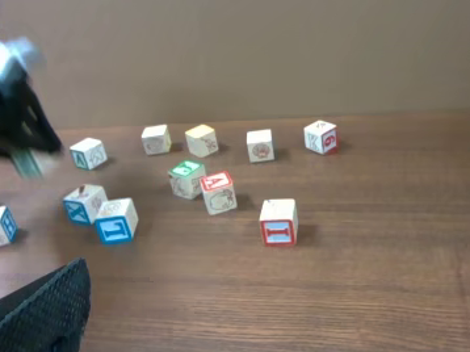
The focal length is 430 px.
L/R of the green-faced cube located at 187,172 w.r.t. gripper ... left
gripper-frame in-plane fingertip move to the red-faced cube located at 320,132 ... 3 cm right, 15 cm down
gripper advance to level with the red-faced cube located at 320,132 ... 40 cm
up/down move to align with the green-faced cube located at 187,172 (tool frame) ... 16 cm down
